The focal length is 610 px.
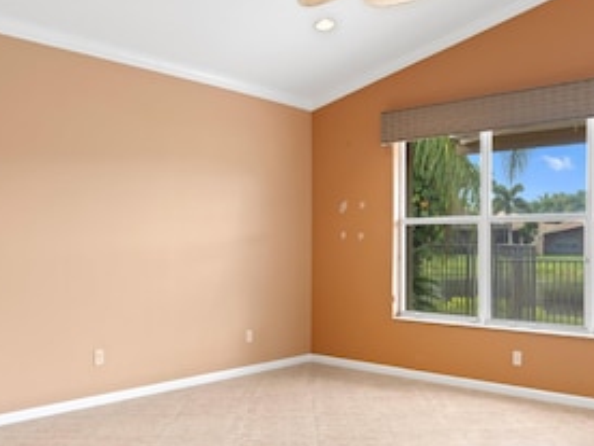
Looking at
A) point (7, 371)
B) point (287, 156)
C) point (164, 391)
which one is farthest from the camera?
point (287, 156)

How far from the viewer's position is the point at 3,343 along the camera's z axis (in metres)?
4.41

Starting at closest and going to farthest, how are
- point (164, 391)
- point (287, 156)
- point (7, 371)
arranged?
point (7, 371), point (164, 391), point (287, 156)

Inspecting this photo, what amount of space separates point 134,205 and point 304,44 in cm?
197

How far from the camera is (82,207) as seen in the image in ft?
15.8

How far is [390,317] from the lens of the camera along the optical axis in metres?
5.78

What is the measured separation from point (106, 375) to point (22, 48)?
251cm

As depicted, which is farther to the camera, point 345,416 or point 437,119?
point 437,119

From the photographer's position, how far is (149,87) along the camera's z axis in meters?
5.25

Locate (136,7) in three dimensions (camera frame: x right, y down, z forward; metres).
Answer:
(-1.12, -1.52, 4.46)

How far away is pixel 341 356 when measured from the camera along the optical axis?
6207 millimetres

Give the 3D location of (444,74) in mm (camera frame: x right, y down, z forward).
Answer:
(1349, -1342, 5465)

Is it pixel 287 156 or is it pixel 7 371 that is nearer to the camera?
pixel 7 371

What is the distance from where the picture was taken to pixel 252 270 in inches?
236

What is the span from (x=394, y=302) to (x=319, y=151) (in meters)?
1.80

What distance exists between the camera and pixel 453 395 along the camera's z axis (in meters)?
4.95

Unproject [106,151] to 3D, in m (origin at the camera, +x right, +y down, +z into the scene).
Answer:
(-1.48, -0.56, 4.97)

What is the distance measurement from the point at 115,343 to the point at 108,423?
0.76 meters

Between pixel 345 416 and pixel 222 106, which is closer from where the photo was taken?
pixel 345 416

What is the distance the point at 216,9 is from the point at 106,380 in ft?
9.72

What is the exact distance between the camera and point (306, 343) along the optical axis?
21.2ft

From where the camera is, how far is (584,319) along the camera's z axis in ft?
15.2

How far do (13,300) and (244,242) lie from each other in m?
2.11
